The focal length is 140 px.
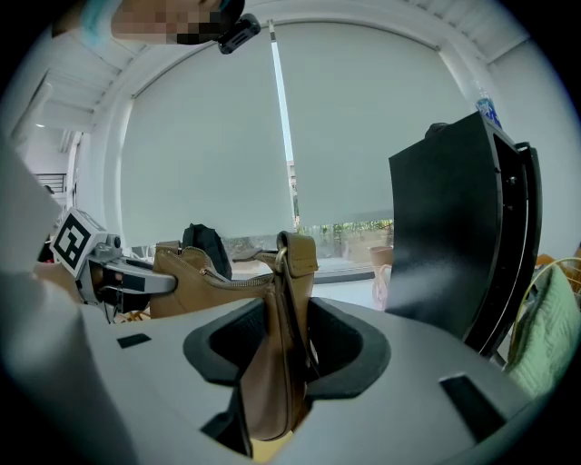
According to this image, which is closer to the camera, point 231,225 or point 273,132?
point 273,132

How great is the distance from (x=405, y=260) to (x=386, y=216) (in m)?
0.355

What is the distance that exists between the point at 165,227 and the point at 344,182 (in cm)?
128.2

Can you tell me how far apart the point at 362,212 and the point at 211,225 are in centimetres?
89.5

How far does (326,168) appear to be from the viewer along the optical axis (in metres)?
0.657

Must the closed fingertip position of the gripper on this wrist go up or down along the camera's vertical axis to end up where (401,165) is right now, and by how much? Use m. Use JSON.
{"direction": "up", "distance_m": 0.262}

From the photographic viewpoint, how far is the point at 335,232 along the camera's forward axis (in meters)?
1.001

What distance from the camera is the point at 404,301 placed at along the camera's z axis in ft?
1.194

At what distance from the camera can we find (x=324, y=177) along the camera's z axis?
0.666m

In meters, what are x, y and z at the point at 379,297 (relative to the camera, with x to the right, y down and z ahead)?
(0.453, 0.347, 0.591)

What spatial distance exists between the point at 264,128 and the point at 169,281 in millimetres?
815

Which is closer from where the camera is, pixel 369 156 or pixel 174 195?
pixel 369 156

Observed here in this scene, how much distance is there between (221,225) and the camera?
2.594ft

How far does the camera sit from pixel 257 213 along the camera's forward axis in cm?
76.2

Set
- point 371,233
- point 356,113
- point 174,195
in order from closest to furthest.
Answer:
point 356,113
point 174,195
point 371,233

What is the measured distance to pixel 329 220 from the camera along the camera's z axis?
69.9cm

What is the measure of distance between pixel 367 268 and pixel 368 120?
0.891 m

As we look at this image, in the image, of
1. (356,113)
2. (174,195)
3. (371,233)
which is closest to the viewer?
(356,113)

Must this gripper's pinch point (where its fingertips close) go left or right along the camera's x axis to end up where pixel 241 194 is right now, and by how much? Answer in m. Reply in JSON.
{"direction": "left", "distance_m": 0.269}

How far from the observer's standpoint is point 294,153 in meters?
0.661

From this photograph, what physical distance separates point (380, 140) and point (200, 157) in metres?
1.077

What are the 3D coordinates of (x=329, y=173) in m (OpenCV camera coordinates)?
(0.197, -0.291, 0.659)

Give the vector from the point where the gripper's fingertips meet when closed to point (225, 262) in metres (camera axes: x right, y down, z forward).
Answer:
(-0.381, 0.139, 0.657)

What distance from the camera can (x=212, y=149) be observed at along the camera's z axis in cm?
70.4

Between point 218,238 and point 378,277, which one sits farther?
point 218,238

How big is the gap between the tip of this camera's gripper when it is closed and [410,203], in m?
0.467

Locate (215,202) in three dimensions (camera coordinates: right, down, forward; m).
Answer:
(-0.455, -0.163, 0.765)
